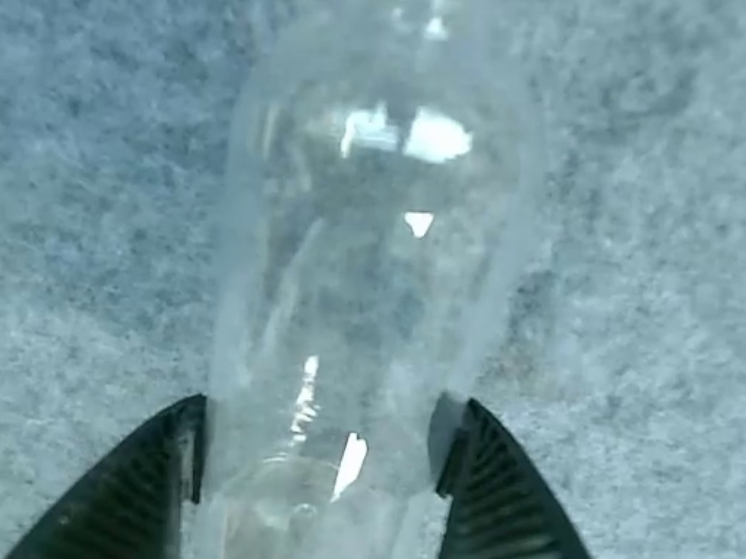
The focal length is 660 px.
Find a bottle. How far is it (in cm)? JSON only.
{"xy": [385, 171], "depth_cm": 11.2}
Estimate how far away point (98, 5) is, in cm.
10.9
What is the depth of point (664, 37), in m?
0.112
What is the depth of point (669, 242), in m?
0.126
